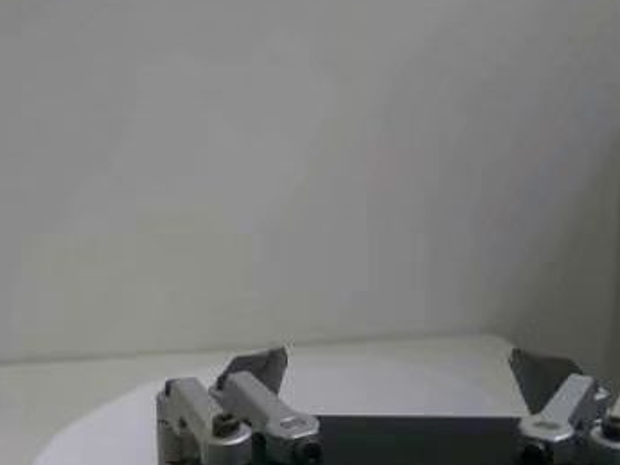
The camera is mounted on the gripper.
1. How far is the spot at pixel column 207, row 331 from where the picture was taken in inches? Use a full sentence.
The range from the camera to the spot at pixel column 207, row 331 is 28.8 inches.
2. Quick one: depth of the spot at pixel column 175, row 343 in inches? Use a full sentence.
From where the picture was taken, the spot at pixel column 175, row 343 is about 28.6 inches away.
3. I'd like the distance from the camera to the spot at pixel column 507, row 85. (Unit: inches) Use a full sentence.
The camera sees the spot at pixel column 507, row 85 at a depth of 29.0 inches.
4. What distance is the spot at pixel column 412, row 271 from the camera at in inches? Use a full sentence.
Seen from the camera, the spot at pixel column 412, row 271 lies at a depth of 29.6 inches.
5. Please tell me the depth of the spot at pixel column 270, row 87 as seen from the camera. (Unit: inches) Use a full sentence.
The distance from the camera to the spot at pixel column 270, row 87 is 27.7 inches.
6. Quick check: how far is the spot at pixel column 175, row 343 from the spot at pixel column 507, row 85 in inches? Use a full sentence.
From the spot at pixel column 175, row 343 to the spot at pixel column 507, row 85 it is 20.8 inches.
